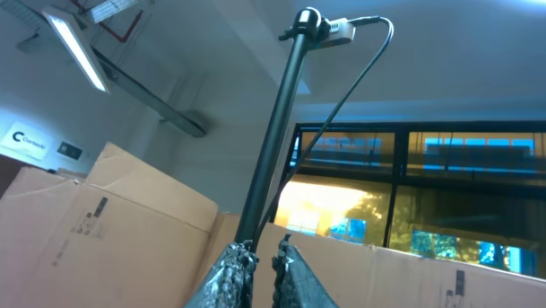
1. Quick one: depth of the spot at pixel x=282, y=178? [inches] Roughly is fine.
Around 142 inches.
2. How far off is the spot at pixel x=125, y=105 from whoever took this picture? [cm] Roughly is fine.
Around 437 centimeters.
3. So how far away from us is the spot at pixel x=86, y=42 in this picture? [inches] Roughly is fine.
Around 108 inches.
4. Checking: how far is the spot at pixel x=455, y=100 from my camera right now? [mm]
Around 2727 millimeters.
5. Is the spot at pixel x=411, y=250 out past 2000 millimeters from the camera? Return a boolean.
True
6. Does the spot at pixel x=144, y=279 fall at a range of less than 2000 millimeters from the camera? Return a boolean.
True
